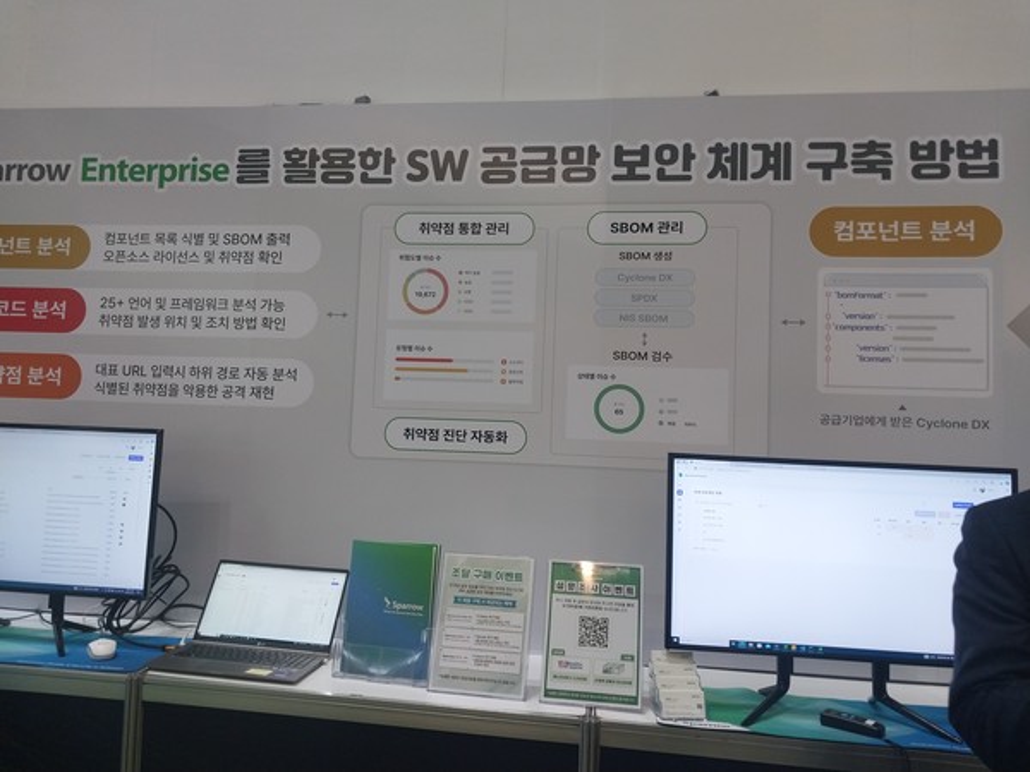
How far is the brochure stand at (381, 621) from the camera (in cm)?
179.4
